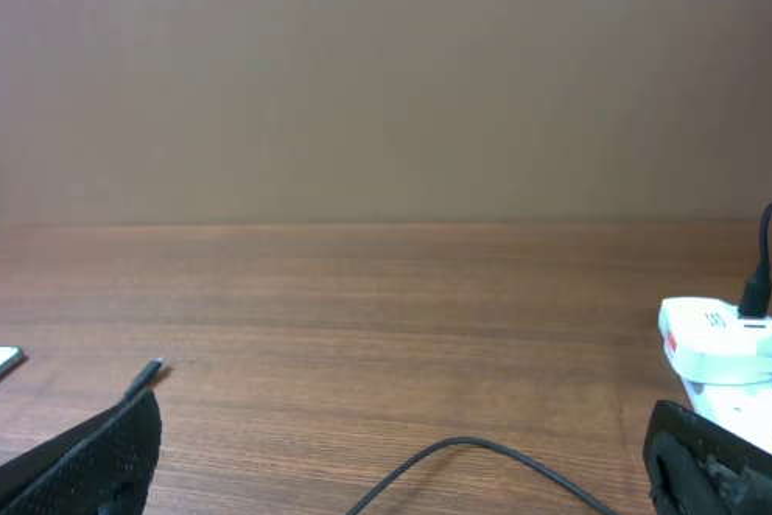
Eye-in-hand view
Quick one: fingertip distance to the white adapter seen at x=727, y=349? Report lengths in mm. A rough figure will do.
Straight-line range from the fingertips to the white adapter seen at x=727, y=349: 288 millimetres.
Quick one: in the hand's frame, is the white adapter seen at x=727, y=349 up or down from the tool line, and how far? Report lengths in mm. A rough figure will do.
The up/down offset of the white adapter seen at x=727, y=349 from the tool axis, in gripper coordinates, is 116 millimetres down.
